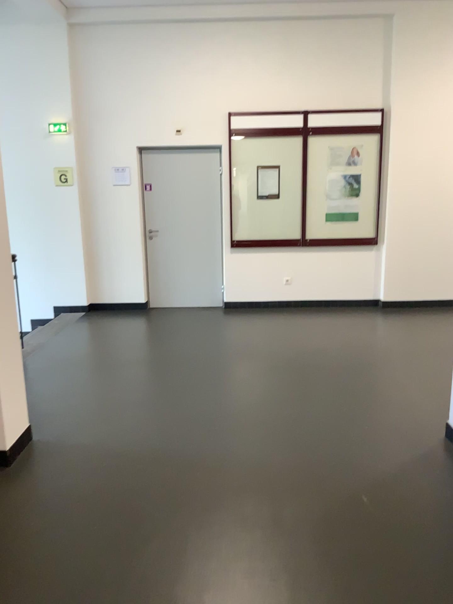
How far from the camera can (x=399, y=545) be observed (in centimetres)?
210

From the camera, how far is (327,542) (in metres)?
2.11

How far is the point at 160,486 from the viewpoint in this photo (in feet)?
8.34

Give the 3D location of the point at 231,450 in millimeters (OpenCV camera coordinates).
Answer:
(22, 858, 2877)

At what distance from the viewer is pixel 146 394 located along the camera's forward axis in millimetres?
3709

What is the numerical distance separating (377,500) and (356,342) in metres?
2.61

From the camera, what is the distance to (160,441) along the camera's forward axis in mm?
3002

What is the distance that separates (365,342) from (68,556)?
3.52 meters

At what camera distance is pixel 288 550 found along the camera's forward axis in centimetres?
207

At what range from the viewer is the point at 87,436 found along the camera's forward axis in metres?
3.06

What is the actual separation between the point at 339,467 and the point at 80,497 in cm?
134

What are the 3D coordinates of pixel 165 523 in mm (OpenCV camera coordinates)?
(-278, 998, 2250)

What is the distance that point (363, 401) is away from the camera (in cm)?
355

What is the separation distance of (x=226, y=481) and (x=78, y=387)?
172cm

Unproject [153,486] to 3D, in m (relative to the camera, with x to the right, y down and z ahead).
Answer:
(-0.37, 0.94, 2.54)

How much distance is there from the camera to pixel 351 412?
336cm
